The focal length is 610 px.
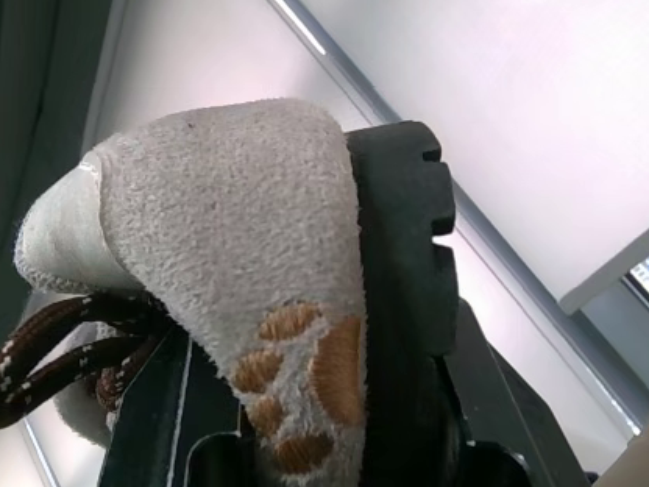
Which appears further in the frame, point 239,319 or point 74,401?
point 74,401

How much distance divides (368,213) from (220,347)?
2.7 centimetres

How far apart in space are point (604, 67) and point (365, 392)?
0.94m

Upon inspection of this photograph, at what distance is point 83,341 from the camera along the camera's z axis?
0.288ft

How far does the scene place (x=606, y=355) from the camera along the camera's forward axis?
3.181 ft

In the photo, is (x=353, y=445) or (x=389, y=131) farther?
(x=389, y=131)

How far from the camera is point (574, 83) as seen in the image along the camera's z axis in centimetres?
91.8

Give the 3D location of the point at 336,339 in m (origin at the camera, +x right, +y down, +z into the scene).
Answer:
(0.001, 0.010, 0.061)

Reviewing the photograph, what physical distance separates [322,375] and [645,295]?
1011 millimetres

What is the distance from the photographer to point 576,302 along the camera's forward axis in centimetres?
99.5

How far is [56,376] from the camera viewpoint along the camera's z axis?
0.08 metres

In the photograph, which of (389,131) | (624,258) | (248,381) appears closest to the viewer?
(248,381)

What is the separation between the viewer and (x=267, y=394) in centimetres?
6.0

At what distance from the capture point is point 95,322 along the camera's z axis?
3.42 inches

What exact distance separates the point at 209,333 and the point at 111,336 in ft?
0.11

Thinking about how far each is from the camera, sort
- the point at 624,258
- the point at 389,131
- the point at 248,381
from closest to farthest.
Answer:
the point at 248,381, the point at 389,131, the point at 624,258

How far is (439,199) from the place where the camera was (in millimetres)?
78

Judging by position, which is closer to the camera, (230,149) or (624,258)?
(230,149)

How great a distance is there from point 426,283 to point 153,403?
3.5 centimetres

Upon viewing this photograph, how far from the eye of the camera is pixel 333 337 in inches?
2.41

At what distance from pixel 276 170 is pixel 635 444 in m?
0.21

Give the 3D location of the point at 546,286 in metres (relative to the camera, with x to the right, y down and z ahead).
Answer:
(0.367, 0.072, 1.042)

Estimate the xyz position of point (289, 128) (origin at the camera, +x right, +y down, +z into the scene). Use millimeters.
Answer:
(-5, -14, 76)
